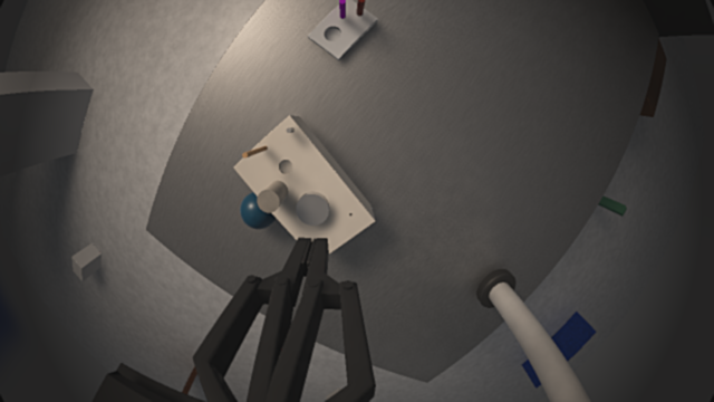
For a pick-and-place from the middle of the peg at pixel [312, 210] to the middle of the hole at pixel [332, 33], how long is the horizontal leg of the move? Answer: 24 cm
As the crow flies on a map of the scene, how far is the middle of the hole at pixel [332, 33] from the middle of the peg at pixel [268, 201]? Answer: 22 cm
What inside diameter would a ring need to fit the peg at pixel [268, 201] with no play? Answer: 3 cm
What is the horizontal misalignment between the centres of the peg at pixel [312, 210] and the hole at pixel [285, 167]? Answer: 6 cm
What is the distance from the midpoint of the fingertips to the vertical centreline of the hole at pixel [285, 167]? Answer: 6 cm
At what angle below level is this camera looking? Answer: 72 deg
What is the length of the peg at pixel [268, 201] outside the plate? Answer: 4 cm
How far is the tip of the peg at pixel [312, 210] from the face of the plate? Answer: 1 cm
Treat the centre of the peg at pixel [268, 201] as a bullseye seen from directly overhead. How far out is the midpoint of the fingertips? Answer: 7 cm
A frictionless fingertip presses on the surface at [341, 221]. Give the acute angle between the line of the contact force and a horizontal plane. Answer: 90 deg
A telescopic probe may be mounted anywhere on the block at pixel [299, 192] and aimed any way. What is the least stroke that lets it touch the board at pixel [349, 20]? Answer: 10 cm
